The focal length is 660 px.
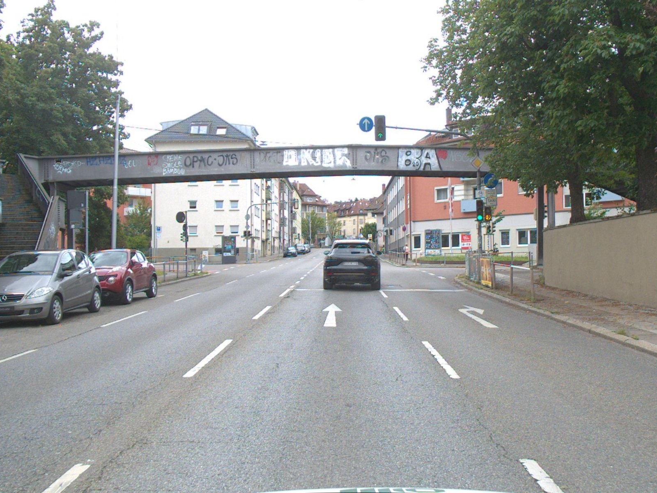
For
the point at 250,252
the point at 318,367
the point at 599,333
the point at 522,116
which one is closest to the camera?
the point at 318,367

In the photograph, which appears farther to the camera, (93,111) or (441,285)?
(93,111)

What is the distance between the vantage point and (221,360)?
8.93 metres

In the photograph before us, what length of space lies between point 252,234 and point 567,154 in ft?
167

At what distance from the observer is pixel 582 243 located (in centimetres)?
1828

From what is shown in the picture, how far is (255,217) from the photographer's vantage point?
80.0 meters

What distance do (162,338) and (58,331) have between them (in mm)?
3225

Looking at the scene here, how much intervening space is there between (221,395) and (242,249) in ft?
219

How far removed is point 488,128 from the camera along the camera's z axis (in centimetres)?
2559

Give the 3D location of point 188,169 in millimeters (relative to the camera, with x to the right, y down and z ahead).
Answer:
(-6856, -3601, 32802)

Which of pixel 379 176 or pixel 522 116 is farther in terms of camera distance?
pixel 379 176

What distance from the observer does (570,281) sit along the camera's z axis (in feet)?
63.4

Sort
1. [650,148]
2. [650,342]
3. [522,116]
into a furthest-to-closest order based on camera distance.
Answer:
[522,116]
[650,148]
[650,342]

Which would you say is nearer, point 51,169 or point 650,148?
point 650,148

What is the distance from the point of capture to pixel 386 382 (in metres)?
7.54

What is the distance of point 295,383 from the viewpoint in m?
7.41

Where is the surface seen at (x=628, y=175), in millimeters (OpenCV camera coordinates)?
(10121, -2294, 21975)

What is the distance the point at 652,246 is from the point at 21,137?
3276 cm

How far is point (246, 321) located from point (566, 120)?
8.52 meters

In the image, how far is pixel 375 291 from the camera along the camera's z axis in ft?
71.9

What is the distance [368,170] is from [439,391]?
26.0 m

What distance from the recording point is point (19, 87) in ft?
114

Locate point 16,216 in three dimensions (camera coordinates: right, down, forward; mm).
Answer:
(-13404, -1215, 29118)
